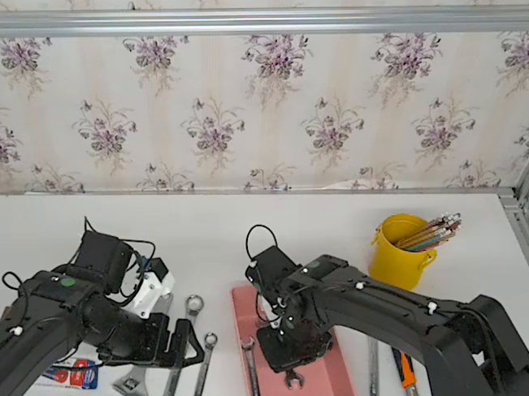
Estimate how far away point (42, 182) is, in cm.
124.3
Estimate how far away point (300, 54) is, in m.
1.05
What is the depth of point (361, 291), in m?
0.67
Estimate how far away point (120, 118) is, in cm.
113.8
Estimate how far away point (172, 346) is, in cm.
75.3
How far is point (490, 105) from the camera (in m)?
1.13
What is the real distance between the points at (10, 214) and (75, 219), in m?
0.13
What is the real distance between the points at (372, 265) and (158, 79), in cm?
51.8
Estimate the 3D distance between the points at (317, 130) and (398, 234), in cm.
27.0
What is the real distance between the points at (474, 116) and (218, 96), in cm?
49.7
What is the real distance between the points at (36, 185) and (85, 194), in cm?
10.3
